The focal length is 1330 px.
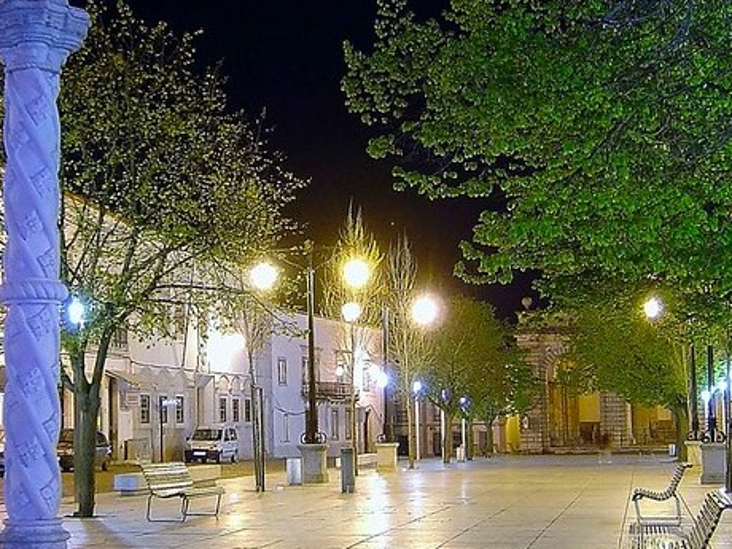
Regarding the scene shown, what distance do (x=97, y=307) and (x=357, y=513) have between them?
5924 mm

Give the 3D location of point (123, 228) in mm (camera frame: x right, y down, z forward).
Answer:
(-4509, -857, 24582)

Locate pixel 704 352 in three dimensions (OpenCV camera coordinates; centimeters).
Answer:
(1123, 259, 4498)

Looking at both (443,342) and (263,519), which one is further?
(443,342)

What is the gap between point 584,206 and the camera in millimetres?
12837

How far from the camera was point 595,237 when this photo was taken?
43.7ft

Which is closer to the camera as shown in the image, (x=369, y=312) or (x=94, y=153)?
(x=94, y=153)

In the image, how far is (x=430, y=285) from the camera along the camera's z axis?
2478 inches

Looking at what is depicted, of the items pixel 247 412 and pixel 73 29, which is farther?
pixel 247 412

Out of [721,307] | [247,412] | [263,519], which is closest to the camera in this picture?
[721,307]

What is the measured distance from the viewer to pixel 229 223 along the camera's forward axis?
23.7 metres

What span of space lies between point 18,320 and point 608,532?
12193 millimetres

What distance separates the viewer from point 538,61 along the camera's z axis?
40.1 feet

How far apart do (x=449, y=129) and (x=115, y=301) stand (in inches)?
342

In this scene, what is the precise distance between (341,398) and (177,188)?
54.6 meters

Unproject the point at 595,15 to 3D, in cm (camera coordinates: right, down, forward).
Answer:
(216, -244, 1265)

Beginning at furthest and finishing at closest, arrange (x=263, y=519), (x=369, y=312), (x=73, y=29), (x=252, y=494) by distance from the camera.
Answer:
1. (x=369, y=312)
2. (x=252, y=494)
3. (x=263, y=519)
4. (x=73, y=29)

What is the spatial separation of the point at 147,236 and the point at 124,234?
1657 mm

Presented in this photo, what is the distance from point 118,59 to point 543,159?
12.0 meters

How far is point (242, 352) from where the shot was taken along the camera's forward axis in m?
69.3

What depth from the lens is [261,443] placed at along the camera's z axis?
33.3 metres

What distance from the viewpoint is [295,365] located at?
75294 mm

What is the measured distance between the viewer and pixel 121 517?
73.3ft
